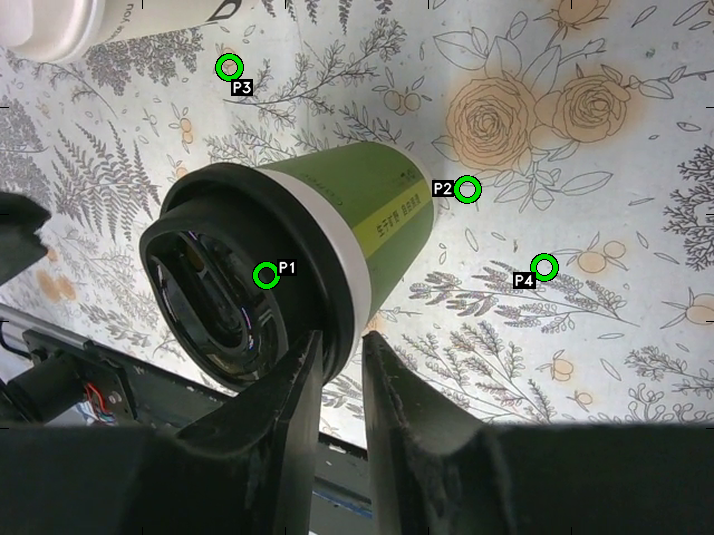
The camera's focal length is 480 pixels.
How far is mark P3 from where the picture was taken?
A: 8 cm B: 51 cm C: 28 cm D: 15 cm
C: 28 cm
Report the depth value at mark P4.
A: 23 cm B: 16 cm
A: 23 cm
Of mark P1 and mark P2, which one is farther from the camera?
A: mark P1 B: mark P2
B: mark P2
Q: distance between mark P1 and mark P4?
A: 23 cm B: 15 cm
B: 15 cm
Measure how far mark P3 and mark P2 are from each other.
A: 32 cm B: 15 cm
B: 15 cm
